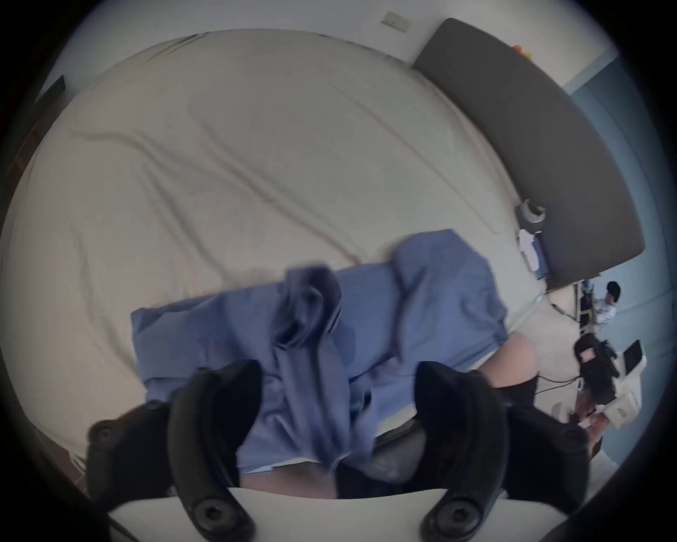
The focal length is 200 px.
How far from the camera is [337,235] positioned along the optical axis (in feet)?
0.70

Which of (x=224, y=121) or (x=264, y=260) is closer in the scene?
(x=264, y=260)

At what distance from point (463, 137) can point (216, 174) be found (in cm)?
71.2

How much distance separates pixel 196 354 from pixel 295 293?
0.347 ft

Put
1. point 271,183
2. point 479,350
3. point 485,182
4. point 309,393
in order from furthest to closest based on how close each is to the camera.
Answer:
point 485,182, point 479,350, point 271,183, point 309,393

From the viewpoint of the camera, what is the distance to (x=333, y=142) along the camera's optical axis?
9.95 inches

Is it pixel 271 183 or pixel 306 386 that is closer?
pixel 306 386

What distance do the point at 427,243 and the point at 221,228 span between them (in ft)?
0.80

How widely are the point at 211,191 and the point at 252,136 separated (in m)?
0.10

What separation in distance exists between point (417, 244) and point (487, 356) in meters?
0.22

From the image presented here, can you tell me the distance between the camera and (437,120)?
439mm

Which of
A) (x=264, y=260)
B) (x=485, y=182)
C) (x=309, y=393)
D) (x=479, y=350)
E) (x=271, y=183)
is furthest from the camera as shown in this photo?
(x=485, y=182)

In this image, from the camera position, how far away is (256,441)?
0.13 m

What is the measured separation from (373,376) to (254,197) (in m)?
0.22

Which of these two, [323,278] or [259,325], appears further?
[323,278]

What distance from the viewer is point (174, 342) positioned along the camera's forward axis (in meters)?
0.13

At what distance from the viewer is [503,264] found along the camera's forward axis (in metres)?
0.34

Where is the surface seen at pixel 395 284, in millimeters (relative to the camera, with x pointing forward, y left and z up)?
(214, -62, -14)

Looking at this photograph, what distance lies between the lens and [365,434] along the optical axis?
150 millimetres

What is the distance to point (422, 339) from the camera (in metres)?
0.20

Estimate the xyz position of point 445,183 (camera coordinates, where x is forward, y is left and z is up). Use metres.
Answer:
(0.327, -0.205, 0.170)

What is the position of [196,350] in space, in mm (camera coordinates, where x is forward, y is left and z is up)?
(135, 122, -68)

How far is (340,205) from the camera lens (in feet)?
0.74
